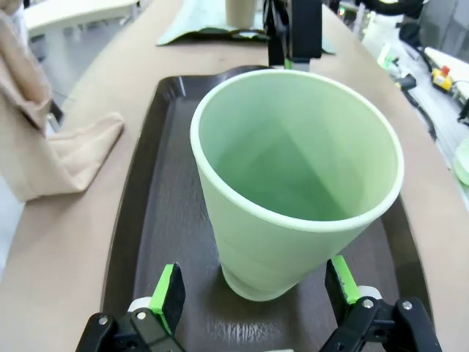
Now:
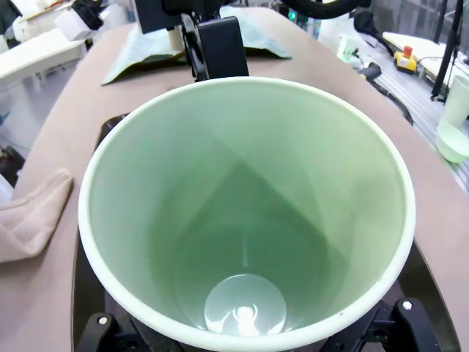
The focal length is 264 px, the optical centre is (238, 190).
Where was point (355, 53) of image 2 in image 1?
[394, 62]
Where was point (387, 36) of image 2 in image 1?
[428, 52]
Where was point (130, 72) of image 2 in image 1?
[184, 39]
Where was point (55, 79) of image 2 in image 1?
[96, 32]
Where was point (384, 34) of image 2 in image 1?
[426, 49]
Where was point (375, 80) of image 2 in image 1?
[409, 91]
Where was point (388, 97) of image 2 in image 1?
[417, 109]
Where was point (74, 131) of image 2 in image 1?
[127, 83]
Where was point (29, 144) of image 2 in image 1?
[61, 90]
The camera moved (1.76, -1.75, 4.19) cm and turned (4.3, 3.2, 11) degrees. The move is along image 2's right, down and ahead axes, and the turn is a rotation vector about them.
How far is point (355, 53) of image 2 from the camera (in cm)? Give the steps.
In image 1: (394, 62)
Lens distortion: too large to triangulate
Depth by eye ≈ 76.3 cm
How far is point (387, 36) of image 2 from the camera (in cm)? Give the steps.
In image 1: (428, 52)
Lens distortion: too large to triangulate
Depth by eye ≈ 94.3 cm
